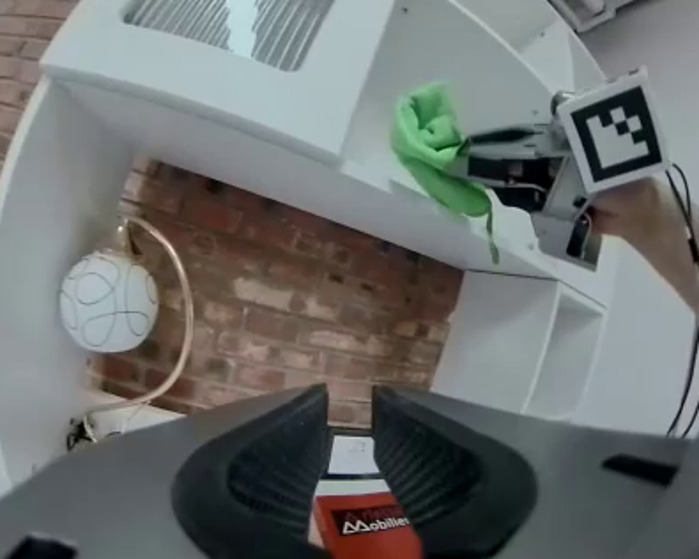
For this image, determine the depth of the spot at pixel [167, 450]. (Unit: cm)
5.0 centimetres.
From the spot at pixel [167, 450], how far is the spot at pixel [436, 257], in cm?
56.1 centimetres.
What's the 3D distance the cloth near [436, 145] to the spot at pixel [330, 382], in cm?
53.9 centimetres.
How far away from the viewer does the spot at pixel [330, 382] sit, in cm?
59.9 centimetres.
